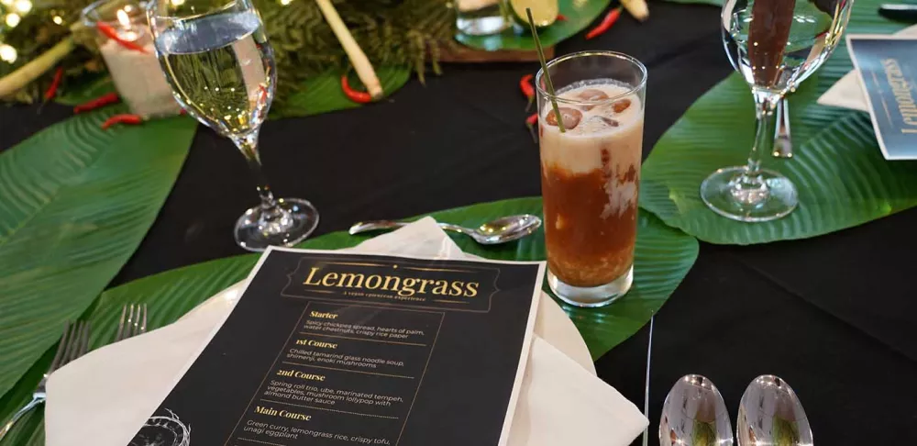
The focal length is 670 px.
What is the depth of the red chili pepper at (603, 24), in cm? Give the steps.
Endpoints: (588, 39), (621, 7)
True span ≈ 7.9 cm
Span in the image = sqrt((621 - 588)^2 + (39 - 7)^2) = 46 px
Depth = focal length * true span / span in the image = 670 * 7.9 / 46 = 115.1 cm
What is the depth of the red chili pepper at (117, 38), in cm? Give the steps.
Endpoints: (97, 22), (144, 52)
True span ≈ 8.5 cm
Span in the image = sqrt((144 - 97)^2 + (52 - 22)^2) = 56 px
Depth = focal length * true span / span in the image = 670 * 8.5 / 56 = 101.7 cm
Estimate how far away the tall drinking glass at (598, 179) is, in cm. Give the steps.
Endpoints: (590, 51), (590, 307)
True span ≈ 22.7 cm
Span in the image = 307 - 51 = 256 px
Depth = focal length * true span / span in the image = 670 * 22.7 / 256 = 59.4 cm
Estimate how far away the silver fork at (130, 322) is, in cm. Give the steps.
Endpoints: (130, 303), (130, 337)
True span ≈ 3.4 cm
Span in the image = 337 - 303 = 34 px
Depth = focal length * true span / span in the image = 670 * 3.4 / 34 = 67.0 cm
